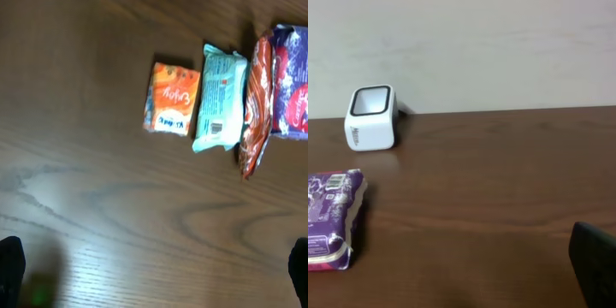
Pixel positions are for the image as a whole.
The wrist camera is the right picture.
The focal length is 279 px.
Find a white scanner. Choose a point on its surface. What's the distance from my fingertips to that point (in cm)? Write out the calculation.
Where the fingertips would meet: at (421, 254), depth ≈ 9.5 cm
White scanner: at (371, 117), depth ≈ 48.9 cm
Ahead = object depth − fingertip depth = 48.9 − 9.5 = 39.4 cm
Right of the fingertips ≈ -8.8 cm
Down from the fingertips ≈ -9.7 cm
Straight-line distance = √(ahead² + right² + down²) = √(39.4² + (-8.8)² + (-9.7)²) = 41.5 cm
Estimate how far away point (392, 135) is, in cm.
49.6
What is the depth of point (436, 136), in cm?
53.3
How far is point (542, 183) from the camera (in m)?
0.374
